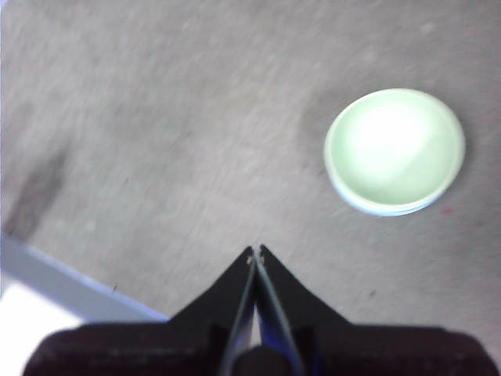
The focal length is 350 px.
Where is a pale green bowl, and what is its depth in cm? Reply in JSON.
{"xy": [394, 150], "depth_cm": 45.1}
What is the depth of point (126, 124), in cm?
58.1
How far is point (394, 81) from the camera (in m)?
0.493
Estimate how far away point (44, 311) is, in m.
0.512
